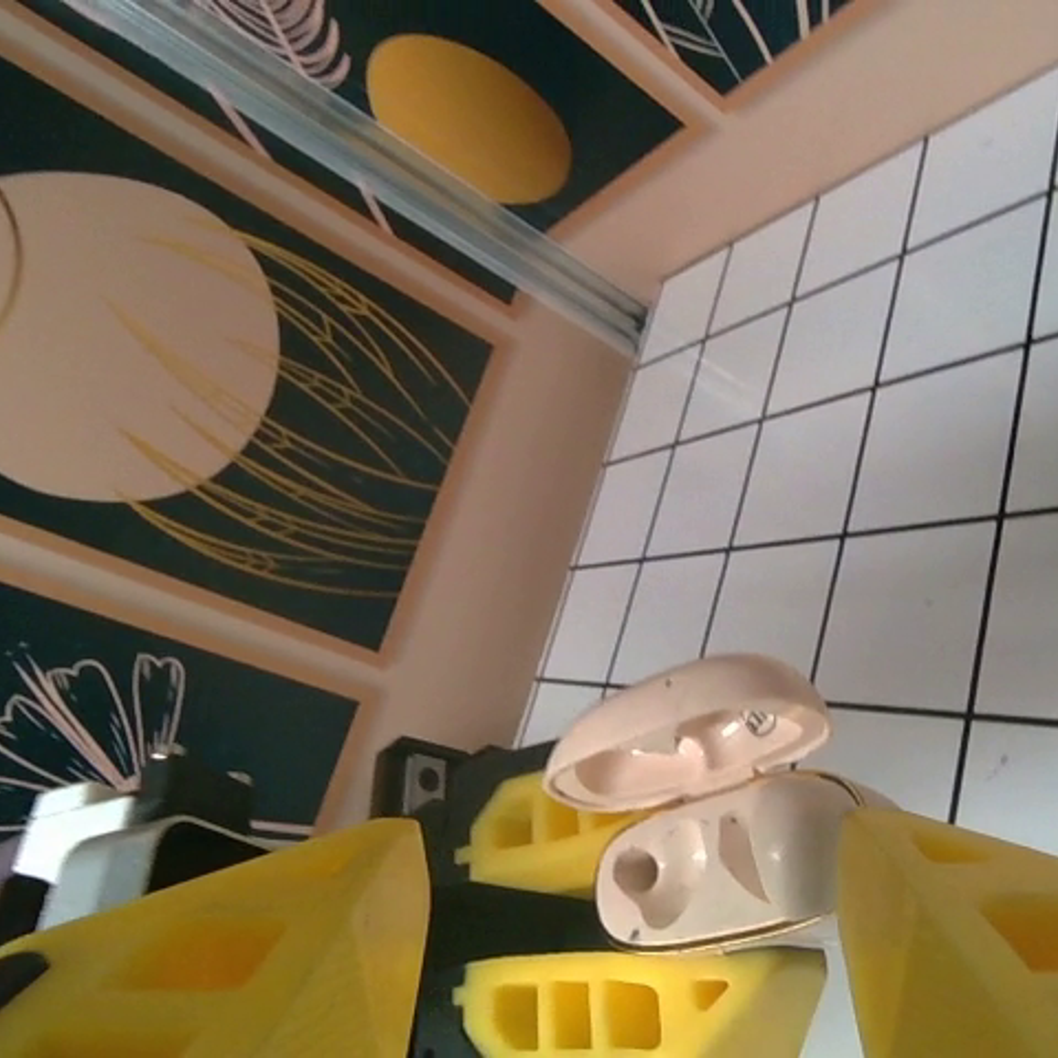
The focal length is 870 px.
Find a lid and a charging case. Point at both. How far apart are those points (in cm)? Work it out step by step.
Lid: at (699, 728), depth ≈ 13.5 cm
Charging case: at (728, 869), depth ≈ 13.1 cm
Gap across the image ≈ 2.1 cm
Depth gap = 13.5 − 13.1 = 0.4 cm
Distance = √(gap across the image² + depth gap²) = √(2.1² + 0.4²) = 2.1 cm
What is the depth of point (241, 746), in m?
0.674
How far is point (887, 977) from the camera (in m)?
0.077
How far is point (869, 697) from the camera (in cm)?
44.6
